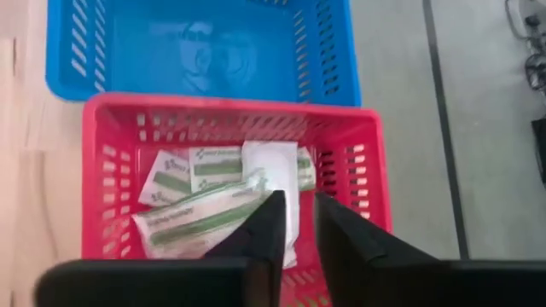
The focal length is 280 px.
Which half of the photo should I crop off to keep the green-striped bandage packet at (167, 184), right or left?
Right
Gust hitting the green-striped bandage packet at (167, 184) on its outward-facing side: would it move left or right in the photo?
Right
